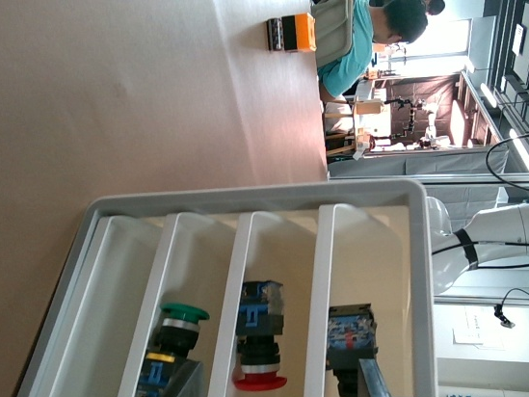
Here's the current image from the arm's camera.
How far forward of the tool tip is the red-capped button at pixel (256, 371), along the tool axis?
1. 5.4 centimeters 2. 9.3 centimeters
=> 2.
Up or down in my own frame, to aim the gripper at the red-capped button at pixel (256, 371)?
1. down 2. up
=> 1.
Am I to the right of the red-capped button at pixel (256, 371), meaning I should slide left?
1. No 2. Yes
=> 2.
